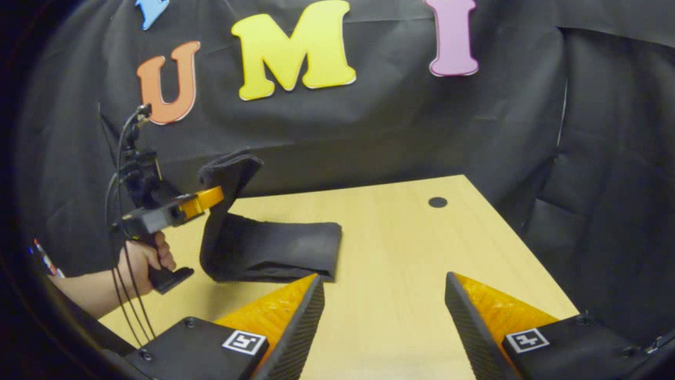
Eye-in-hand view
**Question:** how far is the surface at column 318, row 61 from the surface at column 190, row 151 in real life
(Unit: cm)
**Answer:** The distance is about 54.6 cm.

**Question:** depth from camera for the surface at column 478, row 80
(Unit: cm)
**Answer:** 59.1 cm or so.

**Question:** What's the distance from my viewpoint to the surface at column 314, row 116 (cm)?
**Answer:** 68.1 cm, roughly.

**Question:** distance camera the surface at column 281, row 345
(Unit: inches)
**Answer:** Maybe 3.2 in.

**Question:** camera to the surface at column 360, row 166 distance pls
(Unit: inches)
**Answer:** That's 30.6 in.

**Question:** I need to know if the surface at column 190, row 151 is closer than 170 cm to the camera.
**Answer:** yes

